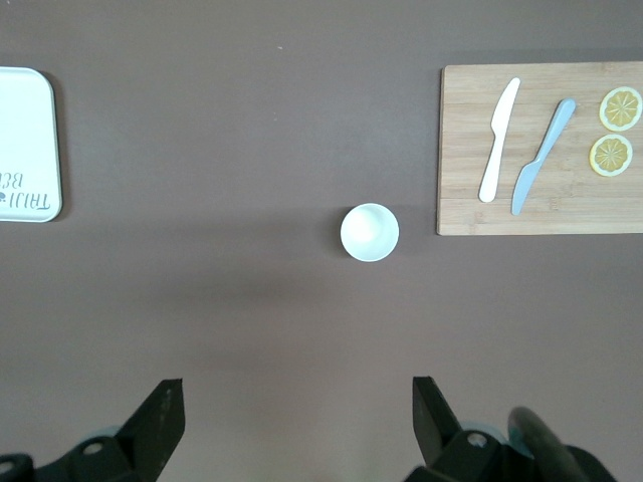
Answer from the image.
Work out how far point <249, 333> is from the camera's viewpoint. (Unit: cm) 61.8cm.
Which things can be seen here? A wooden board with two knives and two lemon slices, a small round white cup, part of a white tray with lettering, and dark gripper parts.
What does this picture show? It is a view from above of a grey surface with several kitchen items on it and dark gripper parts at the bottom edge.
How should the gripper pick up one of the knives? By the handle, not the blade.
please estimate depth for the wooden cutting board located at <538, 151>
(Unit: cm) 55.4cm.
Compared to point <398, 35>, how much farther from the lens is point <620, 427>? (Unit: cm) 9.5cm.
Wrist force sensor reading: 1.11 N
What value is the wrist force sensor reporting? The wrist force sensor reports 1.11 N.
